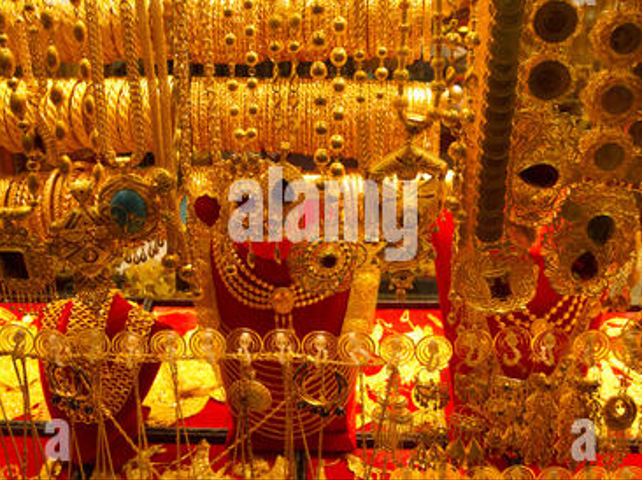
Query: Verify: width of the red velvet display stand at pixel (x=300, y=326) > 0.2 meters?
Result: no
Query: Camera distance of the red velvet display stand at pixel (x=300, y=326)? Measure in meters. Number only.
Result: 1.47
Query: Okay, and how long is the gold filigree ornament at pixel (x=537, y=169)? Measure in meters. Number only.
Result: 0.12
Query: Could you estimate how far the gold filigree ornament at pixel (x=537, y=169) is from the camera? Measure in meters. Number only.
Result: 1.21
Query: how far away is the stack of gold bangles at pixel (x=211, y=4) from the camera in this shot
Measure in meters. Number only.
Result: 1.51
